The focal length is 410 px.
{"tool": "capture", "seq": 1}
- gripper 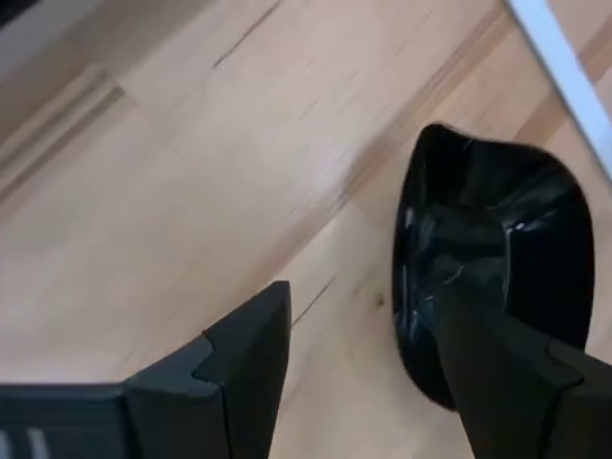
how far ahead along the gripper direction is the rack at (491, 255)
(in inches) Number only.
1.1
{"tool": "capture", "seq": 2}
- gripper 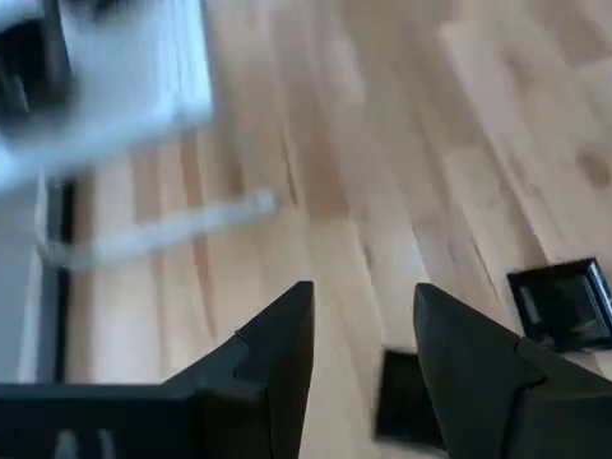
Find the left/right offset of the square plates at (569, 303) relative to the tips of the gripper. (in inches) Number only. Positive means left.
-6.0
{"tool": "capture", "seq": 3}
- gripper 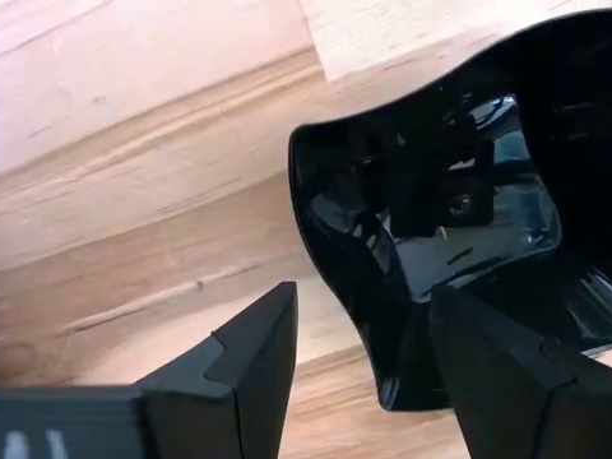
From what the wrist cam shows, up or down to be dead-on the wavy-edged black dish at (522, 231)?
up
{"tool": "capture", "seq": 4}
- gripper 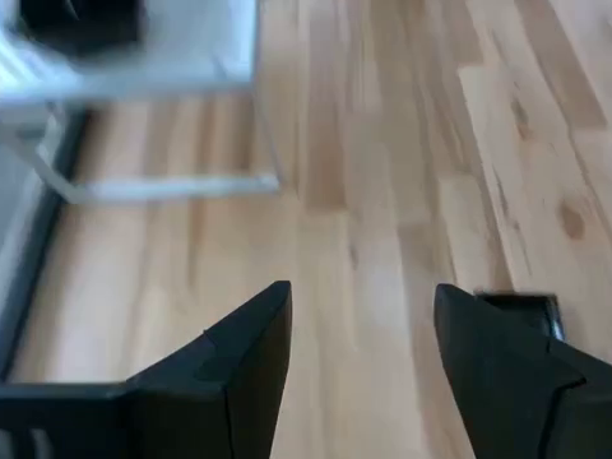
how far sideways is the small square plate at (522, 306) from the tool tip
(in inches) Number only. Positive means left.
-5.4
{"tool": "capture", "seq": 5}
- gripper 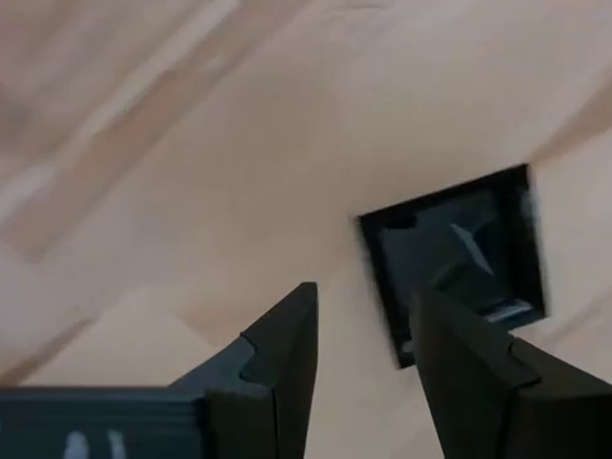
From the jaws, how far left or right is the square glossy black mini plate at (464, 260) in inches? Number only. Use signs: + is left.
-1.7
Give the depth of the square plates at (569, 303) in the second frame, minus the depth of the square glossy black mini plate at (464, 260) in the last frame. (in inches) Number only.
4.6
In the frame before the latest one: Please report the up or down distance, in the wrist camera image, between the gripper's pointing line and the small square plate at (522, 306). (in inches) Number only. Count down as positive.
+4.2
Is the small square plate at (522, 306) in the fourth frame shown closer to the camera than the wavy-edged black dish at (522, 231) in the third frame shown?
Nope.
